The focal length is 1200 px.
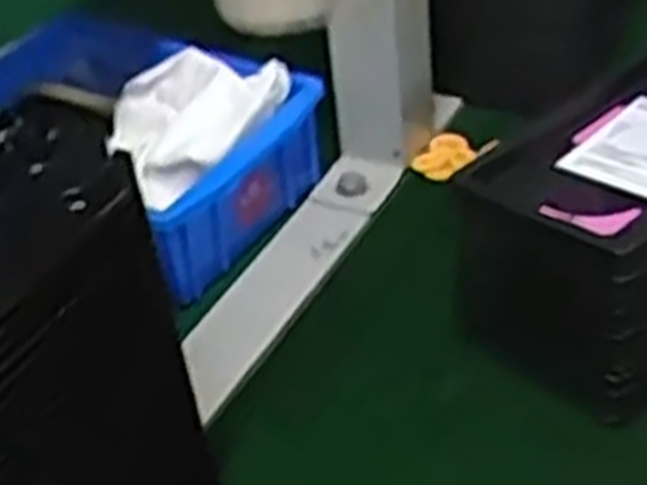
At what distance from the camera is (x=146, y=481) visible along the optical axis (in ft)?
1.528

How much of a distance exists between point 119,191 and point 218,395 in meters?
0.129

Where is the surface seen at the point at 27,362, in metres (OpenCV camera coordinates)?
(-0.095, 0.038, 0.386)

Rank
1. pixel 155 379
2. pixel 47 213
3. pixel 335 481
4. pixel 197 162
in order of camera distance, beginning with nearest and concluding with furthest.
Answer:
1. pixel 47 213
2. pixel 155 379
3. pixel 335 481
4. pixel 197 162

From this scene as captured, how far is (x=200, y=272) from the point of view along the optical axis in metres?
0.611

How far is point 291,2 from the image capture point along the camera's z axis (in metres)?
0.642

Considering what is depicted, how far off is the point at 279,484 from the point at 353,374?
56 mm

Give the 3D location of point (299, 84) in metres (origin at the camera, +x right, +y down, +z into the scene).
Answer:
(-0.013, -0.085, 0.644)

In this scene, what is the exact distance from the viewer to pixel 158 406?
47.4cm

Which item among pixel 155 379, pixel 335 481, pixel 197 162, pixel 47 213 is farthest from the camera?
pixel 197 162

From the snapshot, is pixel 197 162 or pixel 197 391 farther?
pixel 197 162

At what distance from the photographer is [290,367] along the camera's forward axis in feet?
1.713

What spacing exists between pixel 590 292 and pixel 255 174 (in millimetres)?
208

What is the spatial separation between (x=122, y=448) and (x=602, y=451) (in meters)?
0.199

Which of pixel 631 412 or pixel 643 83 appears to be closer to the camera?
pixel 631 412

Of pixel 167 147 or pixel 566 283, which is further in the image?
pixel 167 147

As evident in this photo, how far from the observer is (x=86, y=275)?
40.6 cm

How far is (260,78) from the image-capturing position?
2.093ft

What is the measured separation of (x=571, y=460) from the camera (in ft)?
1.653

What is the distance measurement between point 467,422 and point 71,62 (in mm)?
371

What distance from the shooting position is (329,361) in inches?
20.62

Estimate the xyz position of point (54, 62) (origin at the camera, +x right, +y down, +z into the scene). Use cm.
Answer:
(-16.9, -11.3, 75.2)
